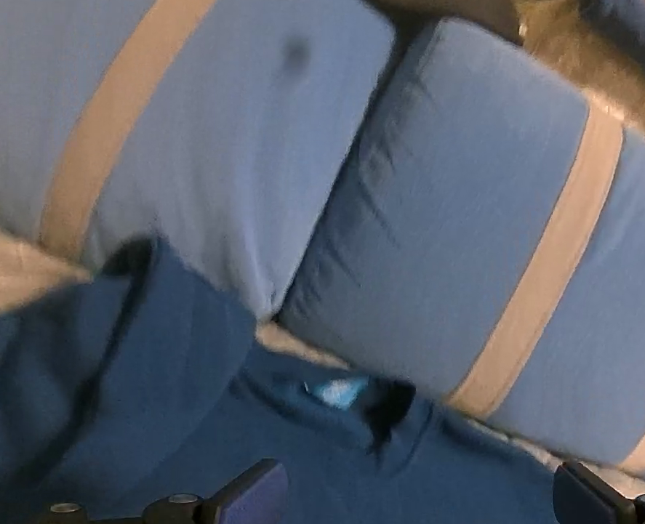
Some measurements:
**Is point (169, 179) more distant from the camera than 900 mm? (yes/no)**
no

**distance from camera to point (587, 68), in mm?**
488

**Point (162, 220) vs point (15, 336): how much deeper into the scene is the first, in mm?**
116

